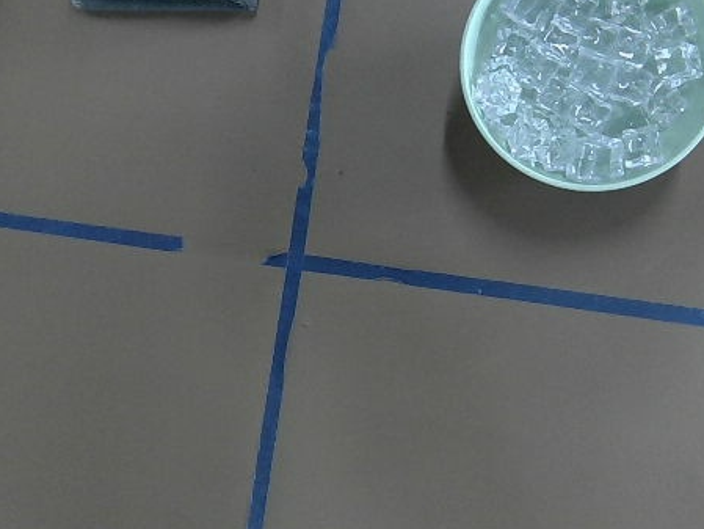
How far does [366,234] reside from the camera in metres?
0.437

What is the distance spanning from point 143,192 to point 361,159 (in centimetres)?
13.9

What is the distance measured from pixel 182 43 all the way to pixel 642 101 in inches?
10.97

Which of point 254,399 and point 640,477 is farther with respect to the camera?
point 254,399

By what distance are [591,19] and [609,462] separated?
9.77 inches

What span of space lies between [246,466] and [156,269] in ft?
0.436

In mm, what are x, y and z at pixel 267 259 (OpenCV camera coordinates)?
(-51, -3, 448)

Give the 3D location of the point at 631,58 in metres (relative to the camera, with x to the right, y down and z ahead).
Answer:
(0.150, -0.110, 0.375)

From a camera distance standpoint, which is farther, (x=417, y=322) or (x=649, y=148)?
(x=417, y=322)

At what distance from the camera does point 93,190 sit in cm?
46.7

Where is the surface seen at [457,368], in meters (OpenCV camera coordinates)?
(0.062, 0.061, 0.428)

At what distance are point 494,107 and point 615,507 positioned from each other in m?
0.236

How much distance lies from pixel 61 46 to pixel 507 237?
1.011ft

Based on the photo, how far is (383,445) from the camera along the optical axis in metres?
0.436

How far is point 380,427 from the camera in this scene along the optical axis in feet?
1.431

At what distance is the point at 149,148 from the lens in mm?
461

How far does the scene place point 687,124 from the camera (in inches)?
14.08

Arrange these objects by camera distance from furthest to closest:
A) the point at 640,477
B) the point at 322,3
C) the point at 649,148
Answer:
1. the point at 322,3
2. the point at 640,477
3. the point at 649,148

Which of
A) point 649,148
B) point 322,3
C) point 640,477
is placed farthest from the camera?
point 322,3

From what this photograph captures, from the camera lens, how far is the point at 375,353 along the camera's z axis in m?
0.436

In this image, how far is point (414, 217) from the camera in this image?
1.416ft

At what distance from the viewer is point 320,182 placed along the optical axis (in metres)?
0.441
